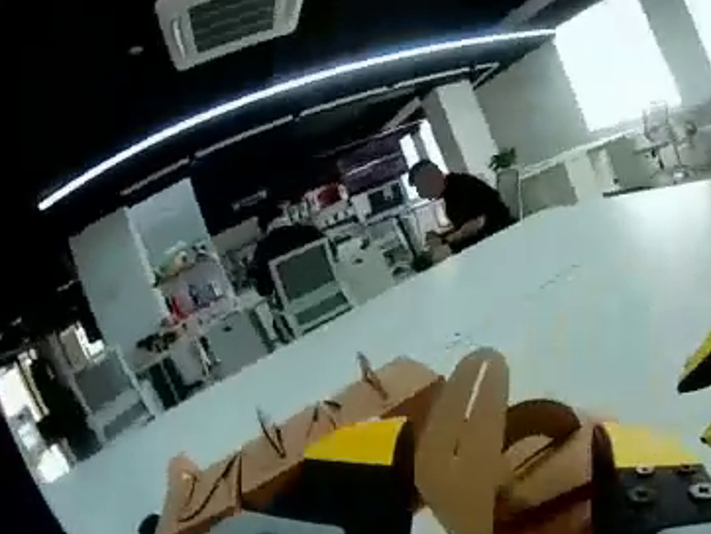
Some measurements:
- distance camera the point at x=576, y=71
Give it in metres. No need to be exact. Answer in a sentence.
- From where the picture was taken, the point at x=576, y=71 is about 4.30 metres away.
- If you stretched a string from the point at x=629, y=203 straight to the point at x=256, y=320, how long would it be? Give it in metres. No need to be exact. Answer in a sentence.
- In the real scene, the point at x=629, y=203 and the point at x=256, y=320 are separated by 2.93 metres, point to point.
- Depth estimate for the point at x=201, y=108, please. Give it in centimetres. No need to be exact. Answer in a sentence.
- The estimated depth of the point at x=201, y=108 from the camera is 371 centimetres.
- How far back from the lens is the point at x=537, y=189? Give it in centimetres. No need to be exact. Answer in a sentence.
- The point at x=537, y=189 has a depth from the camera of 429 centimetres.
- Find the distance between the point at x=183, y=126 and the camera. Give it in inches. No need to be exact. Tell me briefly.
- The point at x=183, y=126 is at a depth of 147 inches.
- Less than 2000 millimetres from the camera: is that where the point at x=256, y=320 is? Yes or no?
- no
